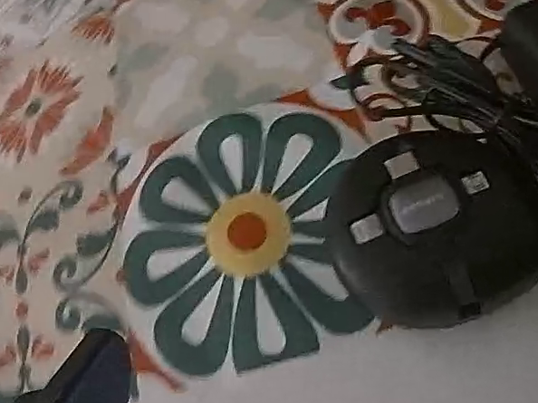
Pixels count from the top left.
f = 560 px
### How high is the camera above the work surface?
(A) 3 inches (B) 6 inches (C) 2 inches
B

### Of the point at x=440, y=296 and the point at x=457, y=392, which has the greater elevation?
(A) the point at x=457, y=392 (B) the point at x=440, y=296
B

